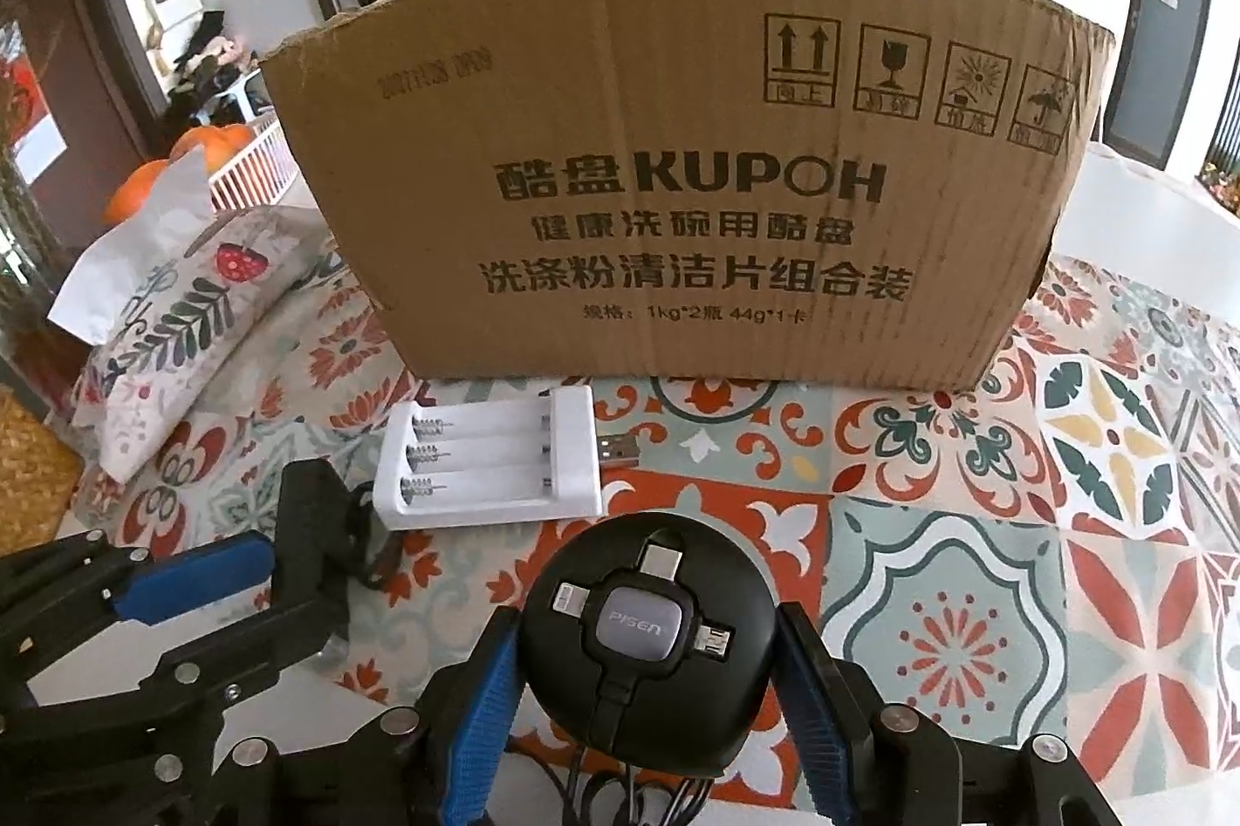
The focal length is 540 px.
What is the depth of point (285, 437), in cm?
21.2
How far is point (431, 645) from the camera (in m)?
0.158
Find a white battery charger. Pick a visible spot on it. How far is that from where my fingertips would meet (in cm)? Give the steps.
Where the fingertips would meet: pixel (650, 625), depth ≈ 12.9 cm
White battery charger: pixel (490, 458), depth ≈ 17.3 cm
Forward = object depth - fingertip depth = 17.3 - 12.9 = 4.4 cm
Right of the fingertips ≈ -5.2 cm
Down from the fingertips ≈ -4.3 cm
Total distance = √(forward² + right² + down²) = √(4.4² + (-5.2)² + (-4.3)²) = 8.1 cm
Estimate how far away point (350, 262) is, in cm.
15.3
